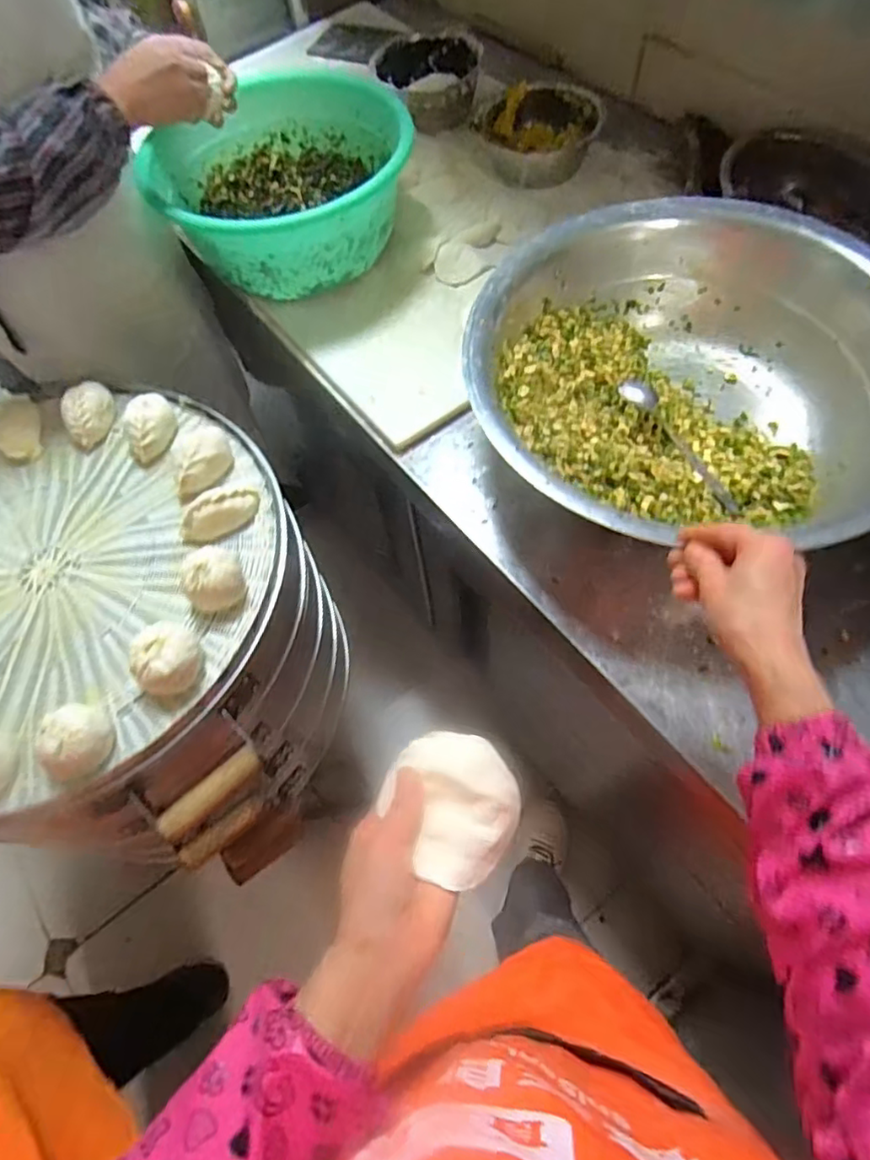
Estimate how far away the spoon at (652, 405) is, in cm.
70.4
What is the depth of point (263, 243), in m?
0.837
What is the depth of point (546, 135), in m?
0.931
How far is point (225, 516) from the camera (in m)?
0.697
